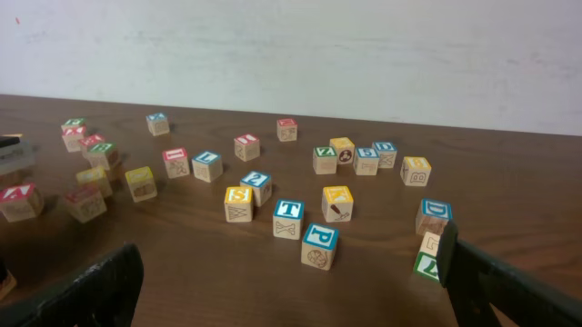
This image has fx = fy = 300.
Prompt: what is distance of the surface at x=255, y=36 to the camera
Roughly is fine. Spell it out.
Response: Fifty-five centimetres

Prompt: what is distance of the surface at x=514, y=251 to the camera
Roughly is fine. Spell it out.
Response: Thirty-two centimetres

Prompt: what is distance of the surface at x=166, y=78 to the camera
Roughly is fine. Spell it out.
Response: Sixty-two centimetres

Prompt: what is distance of the surface at x=385, y=213 to the camera
Roughly is fine. Spell it out.
Response: Thirty-six centimetres

Prompt: what is distance of the surface at x=185, y=167 to the camera
Roughly is fine. Spell it out.
Response: Forty-two centimetres

Prompt: what is distance of the surface at x=378, y=110 to the camera
Roughly is fine. Spell it out.
Response: Fifty-nine centimetres

Prompt: how far away is the surface at x=215, y=214 from the camera in this shot
Roughly is fine. Spell it out.
Response: Thirty-six centimetres

